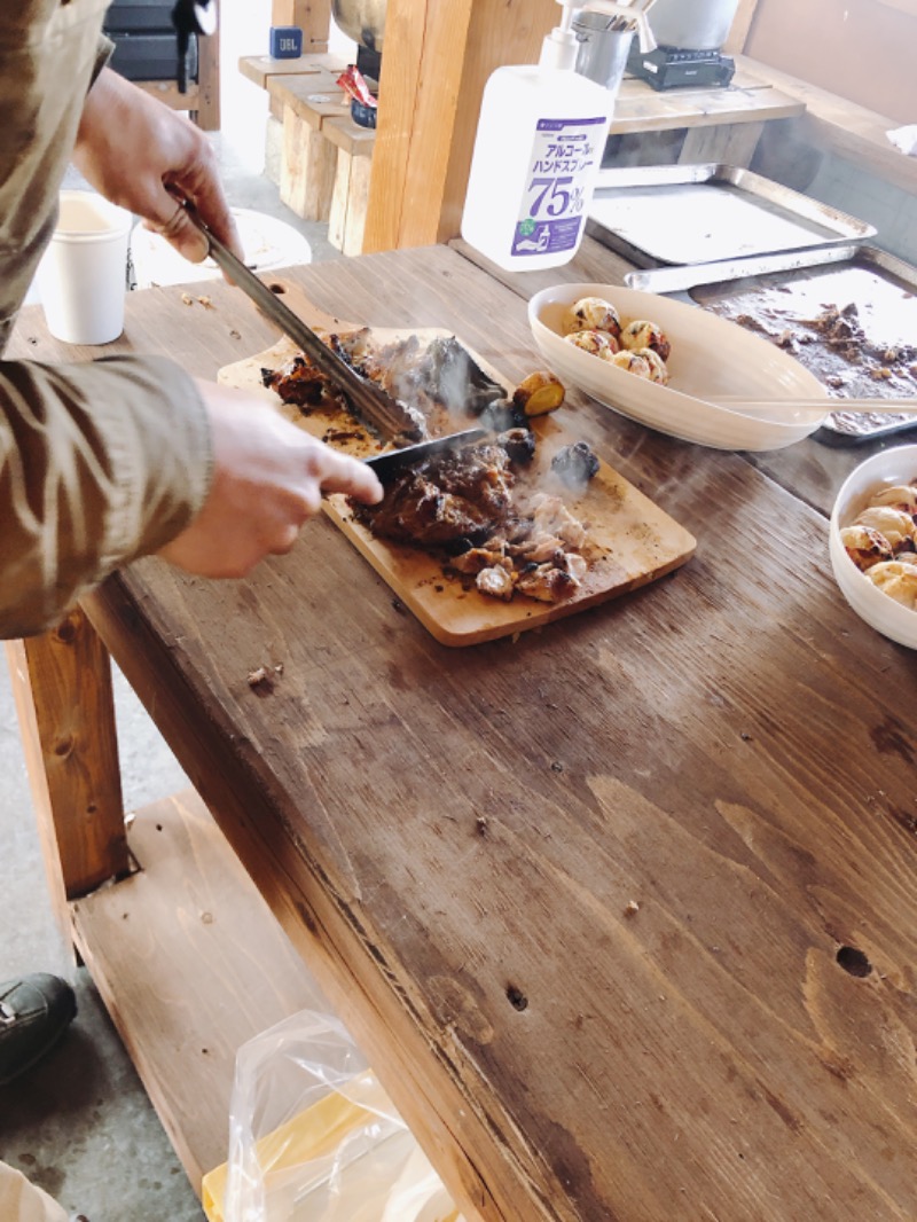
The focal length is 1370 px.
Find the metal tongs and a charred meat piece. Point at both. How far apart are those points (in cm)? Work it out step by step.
Metal tongs: at (311, 341), depth: about 94.6 cm
Charred meat piece: at (484, 519), depth: about 92.8 cm
Gap across the image: about 17.2 cm
Depth gap = 94.6 - 92.8 = 1.8 cm
Distance = sqrt(gap across the image^2 + depth gap^2) = sqrt(17.2^2 + 1.8^2) = 17.3 cm
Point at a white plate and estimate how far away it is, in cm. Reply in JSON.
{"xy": [690, 370], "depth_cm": 114.8}
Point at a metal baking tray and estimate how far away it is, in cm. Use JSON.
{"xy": [708, 216], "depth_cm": 148.0}
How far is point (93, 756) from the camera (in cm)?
114.4
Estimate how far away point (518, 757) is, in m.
0.812
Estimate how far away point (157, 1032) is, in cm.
119.0
